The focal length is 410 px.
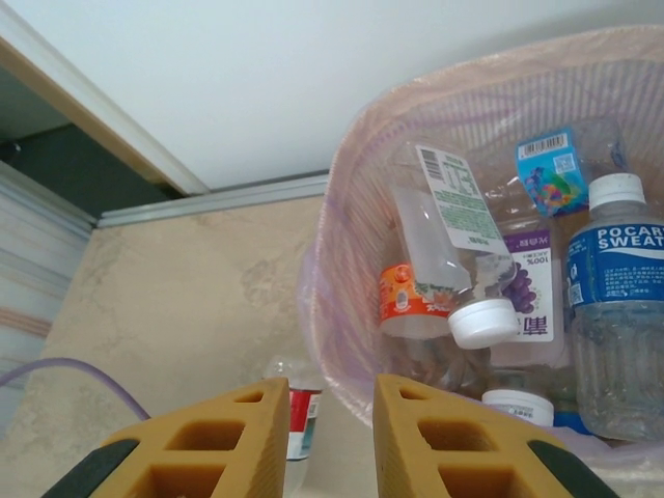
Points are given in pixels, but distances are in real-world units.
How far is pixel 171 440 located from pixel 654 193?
1.184ft

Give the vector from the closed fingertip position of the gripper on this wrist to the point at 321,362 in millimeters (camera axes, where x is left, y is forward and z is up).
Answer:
(5, 127, -29)

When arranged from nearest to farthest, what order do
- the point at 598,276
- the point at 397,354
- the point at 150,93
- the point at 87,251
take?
the point at 598,276 → the point at 397,354 → the point at 150,93 → the point at 87,251

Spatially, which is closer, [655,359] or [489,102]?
[655,359]

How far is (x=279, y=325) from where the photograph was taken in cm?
60.5

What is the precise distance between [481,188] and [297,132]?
17.18 inches

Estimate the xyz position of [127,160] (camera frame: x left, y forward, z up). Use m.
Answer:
(0.421, 0.846, 0.179)

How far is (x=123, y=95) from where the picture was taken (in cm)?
69.5

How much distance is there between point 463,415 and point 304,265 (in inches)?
7.65

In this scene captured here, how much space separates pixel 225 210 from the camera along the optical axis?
0.776 meters

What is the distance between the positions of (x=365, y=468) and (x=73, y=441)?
1.651ft

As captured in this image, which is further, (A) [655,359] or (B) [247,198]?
(B) [247,198]

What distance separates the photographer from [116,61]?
2.062 feet

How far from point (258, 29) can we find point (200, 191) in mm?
460

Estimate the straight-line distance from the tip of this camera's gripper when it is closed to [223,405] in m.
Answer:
0.028

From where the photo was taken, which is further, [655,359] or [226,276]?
[226,276]

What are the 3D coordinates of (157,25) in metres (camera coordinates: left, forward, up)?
(0.238, 0.560, 0.306)

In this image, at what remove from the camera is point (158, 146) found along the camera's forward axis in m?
0.806

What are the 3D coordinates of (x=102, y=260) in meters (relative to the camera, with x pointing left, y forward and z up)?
(0.481, 0.858, -0.031)

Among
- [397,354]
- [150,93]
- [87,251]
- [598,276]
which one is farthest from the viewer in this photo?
[87,251]

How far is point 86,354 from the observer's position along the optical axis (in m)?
0.744

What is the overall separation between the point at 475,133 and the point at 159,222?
0.695 metres

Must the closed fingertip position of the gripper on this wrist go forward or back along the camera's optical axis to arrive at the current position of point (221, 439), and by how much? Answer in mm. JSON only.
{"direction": "back", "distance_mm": 21}

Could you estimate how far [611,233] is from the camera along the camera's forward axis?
24.4 cm

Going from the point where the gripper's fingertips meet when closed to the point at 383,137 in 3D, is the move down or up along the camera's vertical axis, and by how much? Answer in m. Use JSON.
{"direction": "up", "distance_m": 0.120}

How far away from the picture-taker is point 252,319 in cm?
63.0

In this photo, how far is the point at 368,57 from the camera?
22.22 inches
